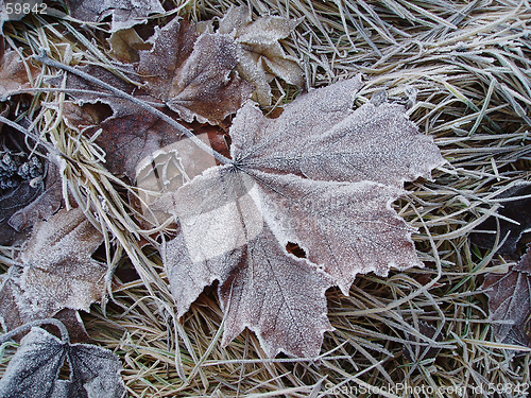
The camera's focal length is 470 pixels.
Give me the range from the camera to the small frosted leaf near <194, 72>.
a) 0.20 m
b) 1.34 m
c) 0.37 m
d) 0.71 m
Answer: a)
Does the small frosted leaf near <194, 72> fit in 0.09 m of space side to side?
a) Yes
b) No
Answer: a)
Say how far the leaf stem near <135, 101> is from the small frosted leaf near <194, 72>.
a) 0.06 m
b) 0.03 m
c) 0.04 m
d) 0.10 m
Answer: b)
